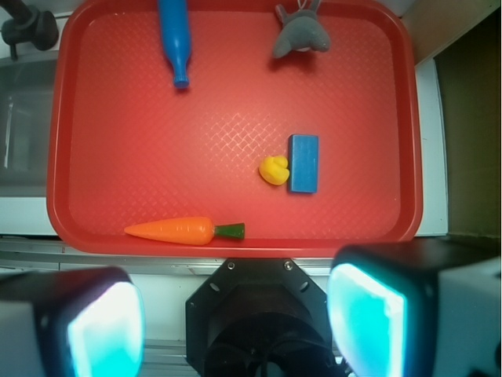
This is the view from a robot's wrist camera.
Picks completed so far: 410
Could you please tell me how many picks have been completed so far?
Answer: So far, 410 picks have been completed.
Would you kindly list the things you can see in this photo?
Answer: Red tray, blue bottle, grey plush toy, yellow duck, blue block, orange toy carrot, gripper
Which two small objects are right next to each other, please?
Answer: The yellow duck and the blue block
The red tray at pixel column 126, row 141 is how far from the camera? Reply in plain English.
Answer: 0.282 m, roughly.
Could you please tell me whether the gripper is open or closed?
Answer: The gripper is open.
What width must the gripper clear to close on the flat blue block at pixel column 303, row 162? Reply in plain English.
Answer: I'd say 0.032 m.
Guess how far the grey plush toy at pixel column 300, row 35 is from the lens. Reply in plain English.
Answer: Looks like 0.252 m.
